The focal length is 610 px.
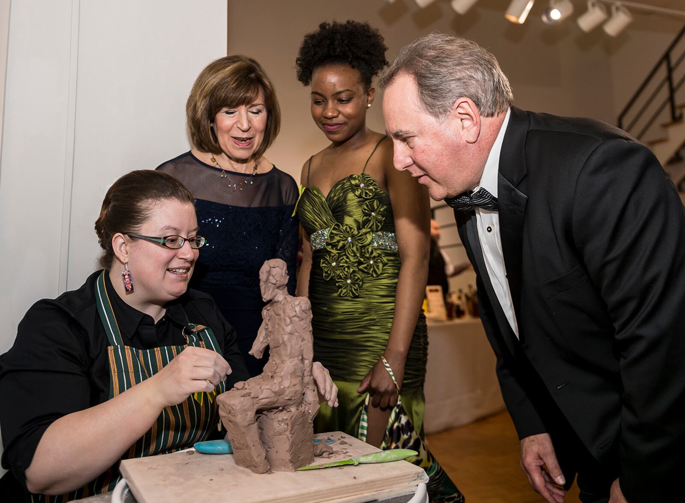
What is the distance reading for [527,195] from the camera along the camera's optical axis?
1.44 m

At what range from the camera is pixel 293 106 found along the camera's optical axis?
259 inches

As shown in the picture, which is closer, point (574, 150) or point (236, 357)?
point (574, 150)

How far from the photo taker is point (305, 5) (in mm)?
6582

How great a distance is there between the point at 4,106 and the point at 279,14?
16.4 ft

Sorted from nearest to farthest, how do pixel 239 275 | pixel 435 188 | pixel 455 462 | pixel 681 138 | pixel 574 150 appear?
pixel 574 150
pixel 435 188
pixel 239 275
pixel 455 462
pixel 681 138

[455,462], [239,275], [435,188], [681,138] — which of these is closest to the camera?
[435,188]

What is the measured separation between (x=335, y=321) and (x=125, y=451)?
1105 millimetres

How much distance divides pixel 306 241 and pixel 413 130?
3.72 feet

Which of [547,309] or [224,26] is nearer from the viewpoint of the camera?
[547,309]

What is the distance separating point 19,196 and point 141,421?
1.01 m

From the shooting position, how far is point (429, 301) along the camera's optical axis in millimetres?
5500

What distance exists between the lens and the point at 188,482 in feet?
3.88

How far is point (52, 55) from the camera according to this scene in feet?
6.48

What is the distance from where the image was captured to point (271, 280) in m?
1.42

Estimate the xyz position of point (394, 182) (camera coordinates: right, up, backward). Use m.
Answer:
(0.20, 0.26, -2.30)

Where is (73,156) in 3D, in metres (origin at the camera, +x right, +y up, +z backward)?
(-0.89, 0.32, -2.01)

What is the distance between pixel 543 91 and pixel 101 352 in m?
8.35

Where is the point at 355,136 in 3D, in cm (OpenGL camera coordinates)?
(5, 46, -246)

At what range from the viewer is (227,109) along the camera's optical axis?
210 cm

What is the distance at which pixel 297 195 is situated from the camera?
2.40 meters

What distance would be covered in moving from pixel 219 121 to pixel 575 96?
26.8 feet
